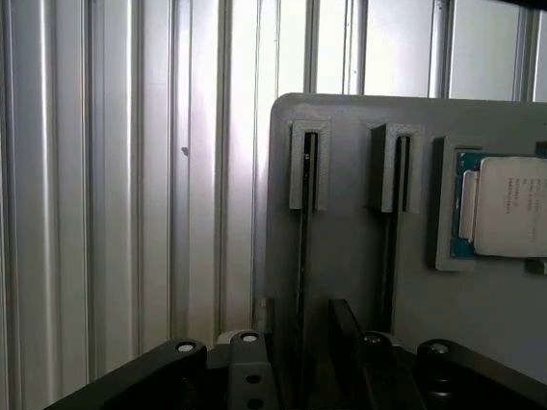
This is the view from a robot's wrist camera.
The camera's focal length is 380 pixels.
- the surface at <120, 79> observed depth: 175 mm
- 3D dist the surface at <156, 38> to the surface at <263, 96>: 56 mm
- camera depth of the surface at <347, 175>: 170 mm
- the surface at <263, 96> vs the surface at <295, 172> nearer: the surface at <295, 172>
- the surface at <156, 38> depth: 174 mm
- the surface at <107, 29> ↔ the surface at <347, 175> distance: 129 mm
- the surface at <107, 29> depth: 173 mm
- the surface at <454, 132> z-depth: 168 mm
